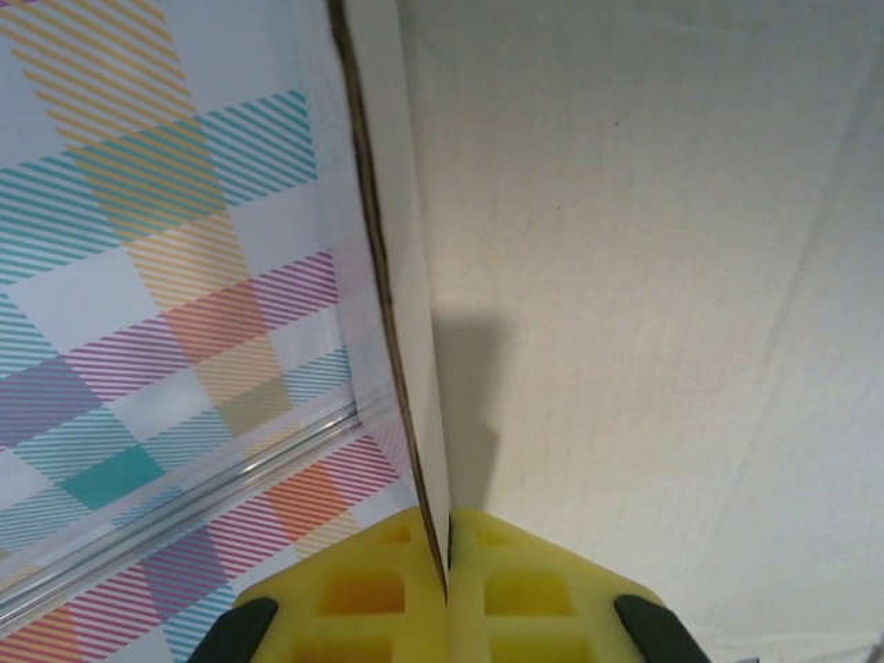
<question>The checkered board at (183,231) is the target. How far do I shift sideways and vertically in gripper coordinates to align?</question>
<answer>The gripper should go 22 cm left and 5 cm down.</answer>
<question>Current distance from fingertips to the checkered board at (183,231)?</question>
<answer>It's 44 cm.</answer>
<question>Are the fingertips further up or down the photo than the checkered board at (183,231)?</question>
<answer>The fingertips are further down in the photo.</answer>
